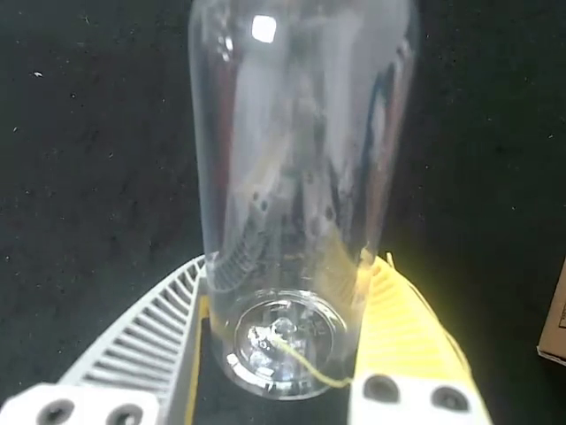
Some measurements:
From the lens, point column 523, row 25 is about 0.248m away.
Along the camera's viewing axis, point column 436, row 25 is 0.263m out.
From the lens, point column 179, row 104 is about 0.291m away.
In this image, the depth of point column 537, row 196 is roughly 0.226m.
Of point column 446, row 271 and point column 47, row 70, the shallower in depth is point column 446, row 271.
